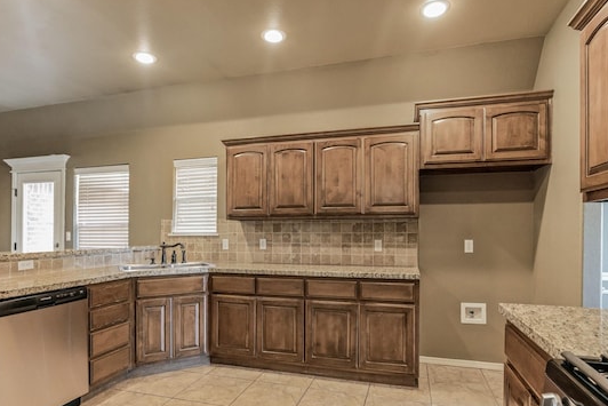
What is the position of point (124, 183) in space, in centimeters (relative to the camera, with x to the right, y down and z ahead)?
(-239, -26, 459)

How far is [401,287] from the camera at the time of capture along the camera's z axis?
2928mm

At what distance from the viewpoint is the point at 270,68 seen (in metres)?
3.51

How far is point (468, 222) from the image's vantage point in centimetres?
339

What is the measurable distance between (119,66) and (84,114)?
4.79 feet

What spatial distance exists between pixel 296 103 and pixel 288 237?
1.46 m

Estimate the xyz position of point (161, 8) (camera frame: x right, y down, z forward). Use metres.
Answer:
(-1.05, -1.44, 2.56)

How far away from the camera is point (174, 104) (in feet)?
13.5

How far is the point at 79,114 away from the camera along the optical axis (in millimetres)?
4550

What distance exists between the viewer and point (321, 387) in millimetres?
2929

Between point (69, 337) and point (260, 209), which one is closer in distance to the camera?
point (69, 337)

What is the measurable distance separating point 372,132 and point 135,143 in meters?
3.09

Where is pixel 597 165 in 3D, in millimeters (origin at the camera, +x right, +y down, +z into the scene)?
(1266, -164, 1518)

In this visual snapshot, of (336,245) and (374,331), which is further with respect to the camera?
(336,245)

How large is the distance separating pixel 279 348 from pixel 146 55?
301 cm

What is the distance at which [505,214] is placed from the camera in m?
3.29

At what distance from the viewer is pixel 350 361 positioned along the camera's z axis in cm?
301

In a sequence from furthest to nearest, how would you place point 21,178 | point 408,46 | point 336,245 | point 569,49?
point 21,178
point 336,245
point 408,46
point 569,49

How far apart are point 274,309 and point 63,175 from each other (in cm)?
378

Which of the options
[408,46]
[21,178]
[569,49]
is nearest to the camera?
[569,49]

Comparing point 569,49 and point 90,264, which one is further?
point 90,264

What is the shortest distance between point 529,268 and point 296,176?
2337mm

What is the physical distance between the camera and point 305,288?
3.16 m
